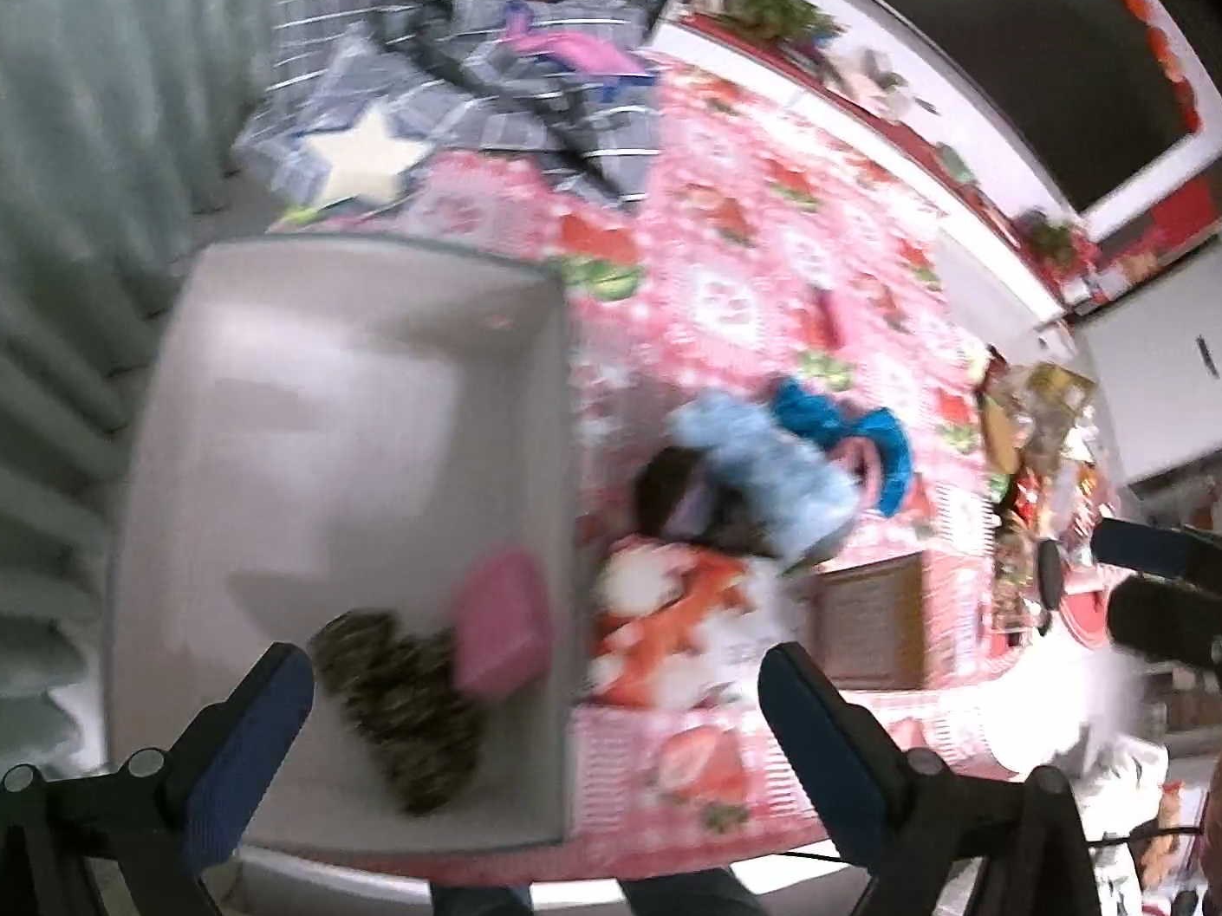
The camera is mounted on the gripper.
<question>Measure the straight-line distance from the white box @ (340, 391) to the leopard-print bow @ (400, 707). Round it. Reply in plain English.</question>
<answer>Straight-line distance, the white box @ (340, 391) to the leopard-print bow @ (400, 707): 19 cm.</answer>
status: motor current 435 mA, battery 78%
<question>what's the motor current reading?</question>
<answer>it's 435 mA</answer>
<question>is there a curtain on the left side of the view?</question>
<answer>yes, there's a curtain along the left.</answer>
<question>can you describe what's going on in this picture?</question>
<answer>a gripper is hovering over a table with a pink and red strawberry-patterned cloth. a pale grey bin on the left has a pink block and a dark, mottled fabric item in it, and a fluffy light blue thing lies on the cloth to its right. there's a greenish curtain along the left side and a lot of clutter on the right.</answer>
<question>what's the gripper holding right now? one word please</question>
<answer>nothing</answer>
